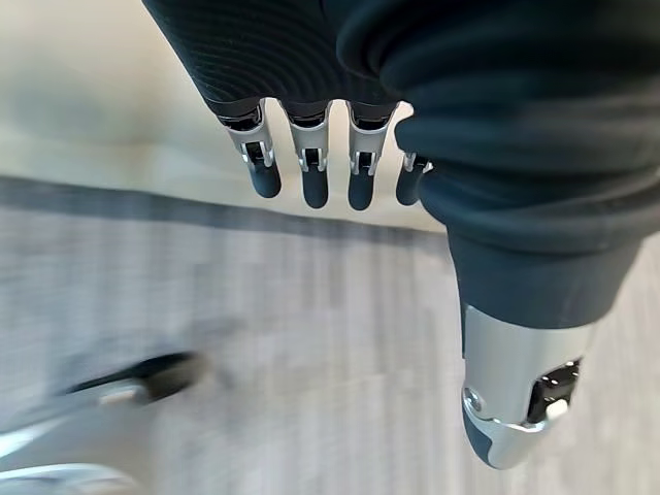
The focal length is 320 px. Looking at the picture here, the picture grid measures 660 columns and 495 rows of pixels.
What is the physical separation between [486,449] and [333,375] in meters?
0.696

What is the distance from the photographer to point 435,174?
0.061 meters

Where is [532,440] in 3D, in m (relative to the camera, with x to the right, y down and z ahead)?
(0.044, 0.040, 0.073)

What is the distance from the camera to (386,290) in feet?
2.816

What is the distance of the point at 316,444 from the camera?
0.706m

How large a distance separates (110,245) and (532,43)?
0.594 m

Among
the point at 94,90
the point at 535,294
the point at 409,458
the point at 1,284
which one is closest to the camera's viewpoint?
the point at 535,294

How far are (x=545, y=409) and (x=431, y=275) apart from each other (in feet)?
3.068

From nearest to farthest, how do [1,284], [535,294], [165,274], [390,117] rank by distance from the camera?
1. [535,294]
2. [390,117]
3. [1,284]
4. [165,274]

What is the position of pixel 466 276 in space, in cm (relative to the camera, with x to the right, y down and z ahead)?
(2.5, 0.2, 6.3)

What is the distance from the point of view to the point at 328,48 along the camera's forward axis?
0.068 meters

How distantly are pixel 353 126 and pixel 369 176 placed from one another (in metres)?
0.039

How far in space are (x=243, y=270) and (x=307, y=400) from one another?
31.4 cm

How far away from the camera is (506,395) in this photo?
68mm

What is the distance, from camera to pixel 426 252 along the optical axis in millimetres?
958

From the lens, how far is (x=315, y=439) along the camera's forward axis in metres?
0.704

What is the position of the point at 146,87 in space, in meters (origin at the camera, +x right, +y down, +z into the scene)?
(-0.151, -0.143, 0.258)

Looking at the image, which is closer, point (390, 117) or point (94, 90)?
point (390, 117)

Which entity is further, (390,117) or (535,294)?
(390,117)

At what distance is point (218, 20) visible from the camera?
63 mm

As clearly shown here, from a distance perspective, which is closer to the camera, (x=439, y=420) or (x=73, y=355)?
(x=73, y=355)

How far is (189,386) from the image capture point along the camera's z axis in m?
0.551

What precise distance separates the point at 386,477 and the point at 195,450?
0.519 metres
